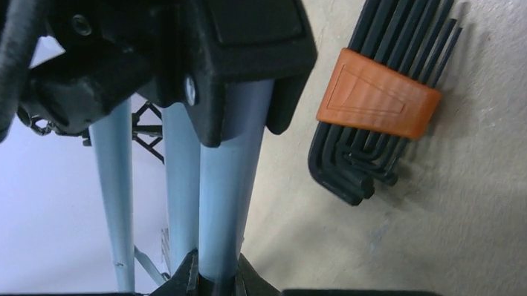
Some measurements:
Estimate the orange clip's real width, not how big it looks in the image. I need it in inches. Answer: 0.9 inches or so.
How far is the orange clip at pixel (x=376, y=110) from the legs at pixel (x=111, y=185)? I need it in inches. Answer: Roughly 4.3 inches in a straight line.
